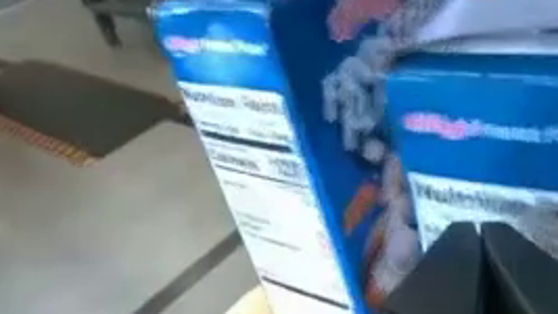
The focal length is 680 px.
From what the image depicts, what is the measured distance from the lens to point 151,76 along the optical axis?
11.140 ft

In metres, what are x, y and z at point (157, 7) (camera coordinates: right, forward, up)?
(-0.028, 0.169, 0.036)

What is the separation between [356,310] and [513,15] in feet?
0.35

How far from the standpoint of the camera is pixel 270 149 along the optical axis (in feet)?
0.55

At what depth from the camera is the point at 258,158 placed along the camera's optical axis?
174mm

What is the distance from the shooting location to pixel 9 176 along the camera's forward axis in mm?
2880

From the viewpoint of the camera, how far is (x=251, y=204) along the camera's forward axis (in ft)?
0.62

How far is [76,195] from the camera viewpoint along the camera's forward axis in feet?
8.53

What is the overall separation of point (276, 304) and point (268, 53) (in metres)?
0.09

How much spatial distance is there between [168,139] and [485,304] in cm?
273.6

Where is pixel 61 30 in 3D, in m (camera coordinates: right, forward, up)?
(-1.261, 4.367, 0.760)

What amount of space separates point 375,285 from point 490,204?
8.1 centimetres

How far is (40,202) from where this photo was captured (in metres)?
2.65

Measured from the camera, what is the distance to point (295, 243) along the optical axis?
186mm

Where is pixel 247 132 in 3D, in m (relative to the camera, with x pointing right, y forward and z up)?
(-0.007, 0.170, 0.006)

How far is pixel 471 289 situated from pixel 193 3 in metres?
0.10

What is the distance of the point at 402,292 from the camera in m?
0.08
